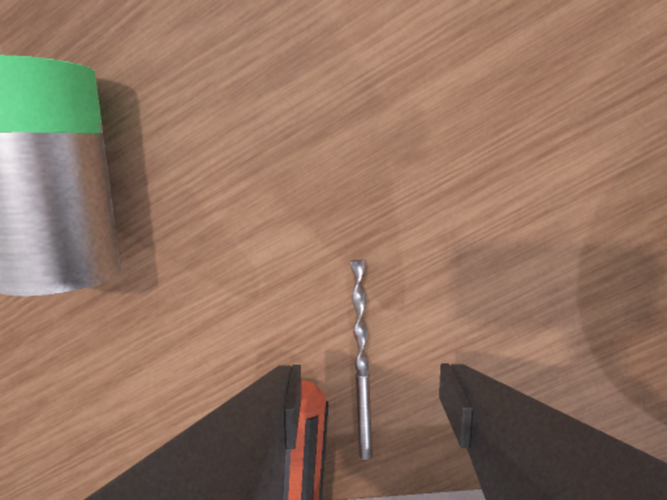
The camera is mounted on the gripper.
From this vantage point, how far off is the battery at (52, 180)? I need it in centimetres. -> approx. 11.3 cm
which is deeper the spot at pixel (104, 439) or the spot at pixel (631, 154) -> the spot at pixel (104, 439)
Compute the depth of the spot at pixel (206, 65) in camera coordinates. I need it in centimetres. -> approx. 13.0 cm
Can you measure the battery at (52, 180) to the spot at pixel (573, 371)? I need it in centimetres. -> approx. 16.6 cm
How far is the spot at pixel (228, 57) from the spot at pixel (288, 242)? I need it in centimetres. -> approx. 5.9 cm
